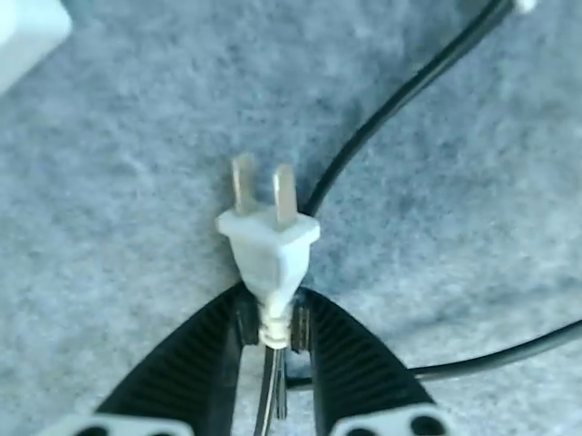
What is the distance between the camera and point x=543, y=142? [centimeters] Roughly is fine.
About 10 cm.
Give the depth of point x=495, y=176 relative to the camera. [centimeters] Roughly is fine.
About 10 cm.
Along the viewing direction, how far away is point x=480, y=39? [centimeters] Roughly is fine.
About 9 cm.
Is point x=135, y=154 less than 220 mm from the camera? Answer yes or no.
Yes.
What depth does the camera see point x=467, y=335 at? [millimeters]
About 125 mm.
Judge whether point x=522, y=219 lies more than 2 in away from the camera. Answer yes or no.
Yes.
